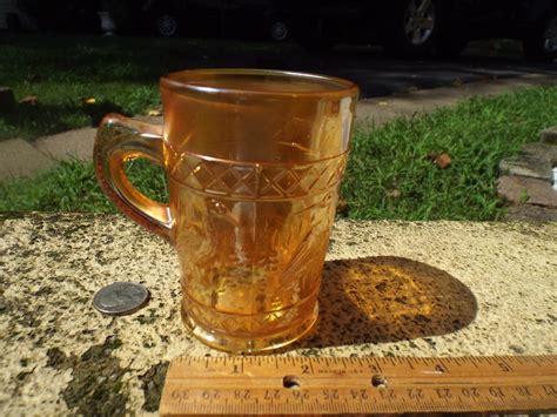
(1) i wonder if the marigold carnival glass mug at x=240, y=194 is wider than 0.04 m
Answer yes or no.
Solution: yes
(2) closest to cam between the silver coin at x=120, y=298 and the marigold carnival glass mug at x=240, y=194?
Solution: That would be the marigold carnival glass mug.
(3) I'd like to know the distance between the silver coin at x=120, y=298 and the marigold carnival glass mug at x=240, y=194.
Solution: 9.8 cm or so.
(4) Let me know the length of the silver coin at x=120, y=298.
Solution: Maybe 2.4 cm.
